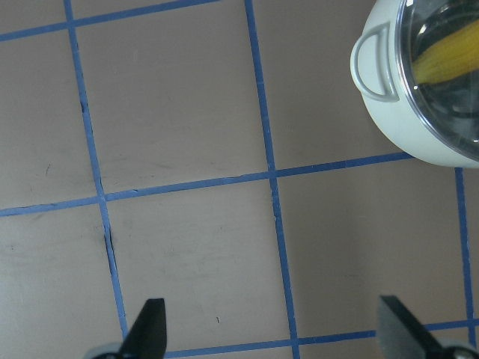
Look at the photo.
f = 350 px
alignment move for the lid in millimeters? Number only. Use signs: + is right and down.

(203, -199)

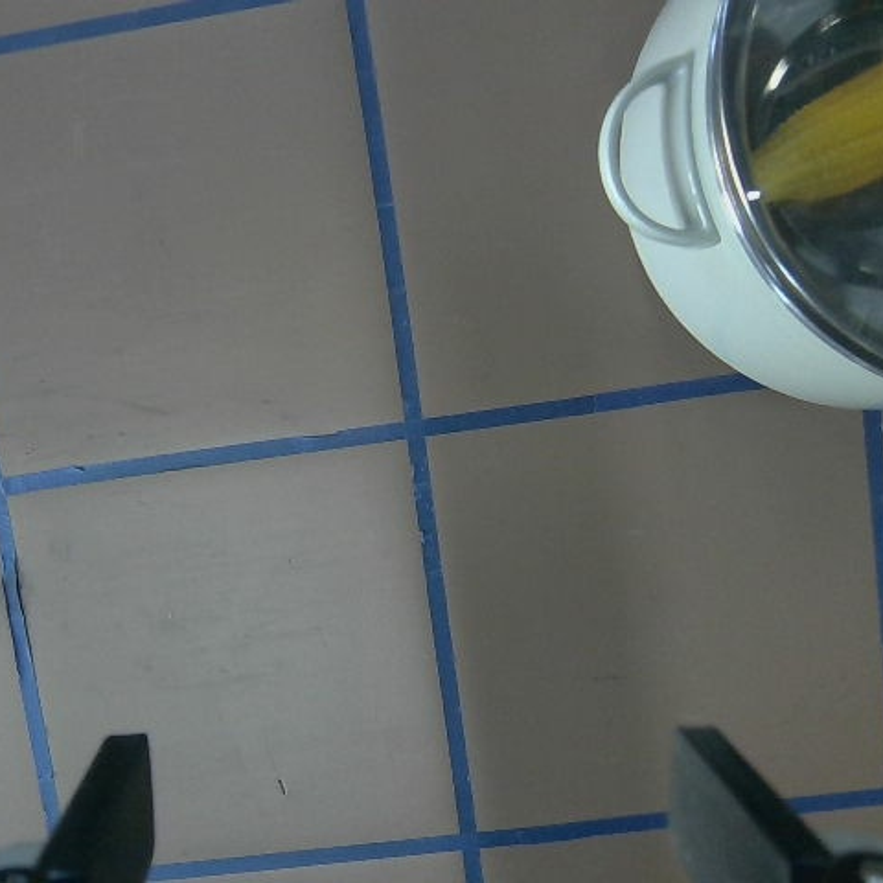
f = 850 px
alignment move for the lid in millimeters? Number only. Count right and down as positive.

(201, -198)

